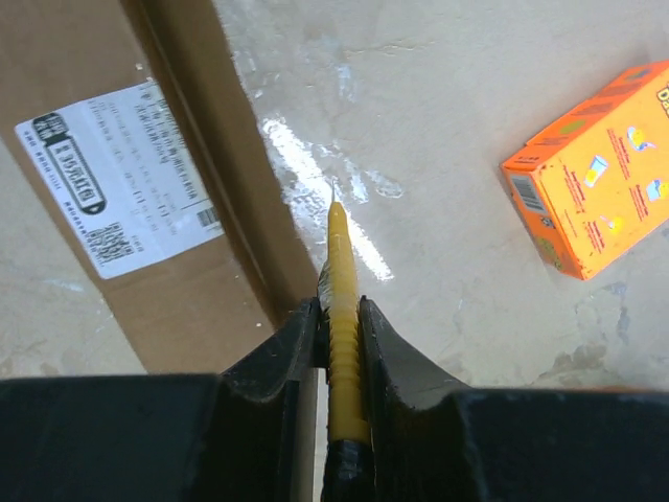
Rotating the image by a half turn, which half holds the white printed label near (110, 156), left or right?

right

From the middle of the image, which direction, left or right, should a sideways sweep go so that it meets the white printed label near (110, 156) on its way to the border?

left

